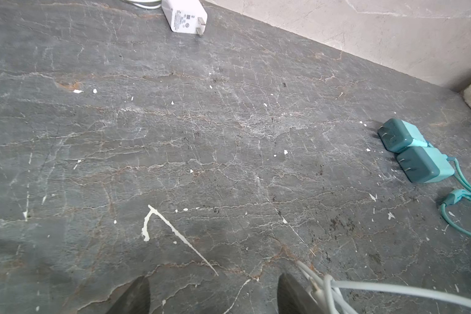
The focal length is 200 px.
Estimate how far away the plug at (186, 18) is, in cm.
27.5
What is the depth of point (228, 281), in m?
0.145
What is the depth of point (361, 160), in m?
0.261
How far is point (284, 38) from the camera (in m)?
0.379
